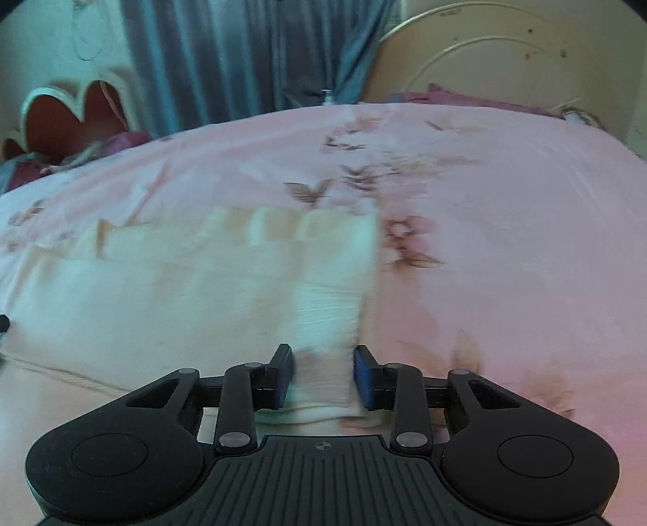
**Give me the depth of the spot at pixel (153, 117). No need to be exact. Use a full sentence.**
Relative to the camera, the spot at pixel (153, 117) sits at a depth of 125 cm.

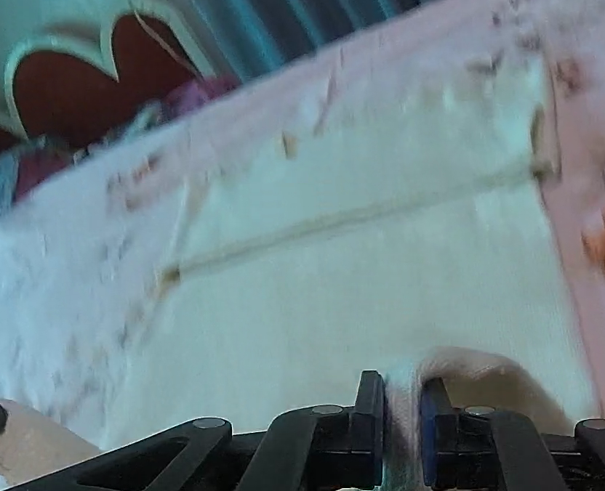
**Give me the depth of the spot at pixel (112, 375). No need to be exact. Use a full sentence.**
Relative to the camera, the spot at pixel (112, 375) sits at a depth of 48 cm.

